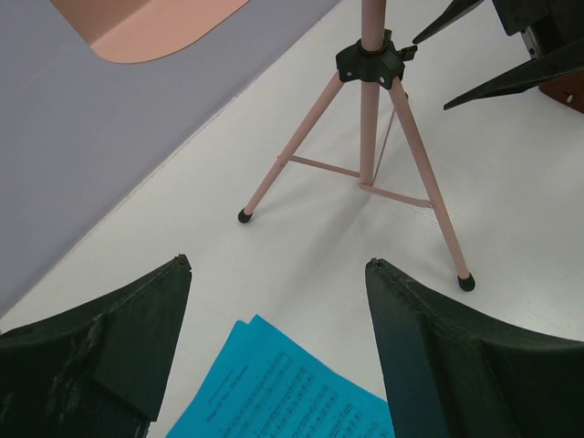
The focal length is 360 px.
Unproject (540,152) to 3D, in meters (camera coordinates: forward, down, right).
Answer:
(0.547, -0.109, 0.381)

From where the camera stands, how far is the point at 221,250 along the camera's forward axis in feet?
1.856

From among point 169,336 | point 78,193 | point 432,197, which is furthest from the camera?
point 78,193

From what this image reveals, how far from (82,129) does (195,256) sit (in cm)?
25.0

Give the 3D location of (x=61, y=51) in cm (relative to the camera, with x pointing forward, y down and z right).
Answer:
(44.3, -21.6, -29.2)

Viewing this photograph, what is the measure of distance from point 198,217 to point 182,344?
202mm

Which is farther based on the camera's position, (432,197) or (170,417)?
(170,417)

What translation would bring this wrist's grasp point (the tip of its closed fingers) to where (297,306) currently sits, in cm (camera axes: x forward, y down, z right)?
(36.2, 10.0, 1.0)

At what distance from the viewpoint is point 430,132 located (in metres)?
0.592

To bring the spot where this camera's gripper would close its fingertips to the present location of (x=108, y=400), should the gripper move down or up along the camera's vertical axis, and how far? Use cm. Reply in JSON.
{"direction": "down", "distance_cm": 2.3}

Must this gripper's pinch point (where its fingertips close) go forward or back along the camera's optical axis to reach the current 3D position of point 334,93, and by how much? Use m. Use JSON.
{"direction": "forward", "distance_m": 0.208}

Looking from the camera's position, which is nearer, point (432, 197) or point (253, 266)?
point (432, 197)

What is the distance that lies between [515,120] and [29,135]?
2.363 ft

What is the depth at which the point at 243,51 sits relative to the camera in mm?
655

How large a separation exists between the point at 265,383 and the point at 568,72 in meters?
0.456

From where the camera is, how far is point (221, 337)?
0.510 metres

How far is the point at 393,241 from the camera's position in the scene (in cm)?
52.7

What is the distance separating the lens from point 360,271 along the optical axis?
20.33 inches

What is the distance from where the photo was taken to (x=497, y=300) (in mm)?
471

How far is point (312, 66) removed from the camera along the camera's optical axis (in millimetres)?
695

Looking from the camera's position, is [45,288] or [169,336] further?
[45,288]

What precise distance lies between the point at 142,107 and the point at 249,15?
0.248m

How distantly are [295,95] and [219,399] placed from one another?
525mm

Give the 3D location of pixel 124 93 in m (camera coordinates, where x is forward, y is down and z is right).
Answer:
(0.534, -0.196, -0.256)

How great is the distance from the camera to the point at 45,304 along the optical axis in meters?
0.577

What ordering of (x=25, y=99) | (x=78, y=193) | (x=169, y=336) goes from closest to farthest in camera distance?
(x=169, y=336) < (x=25, y=99) < (x=78, y=193)

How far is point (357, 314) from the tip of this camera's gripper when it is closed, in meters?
0.372
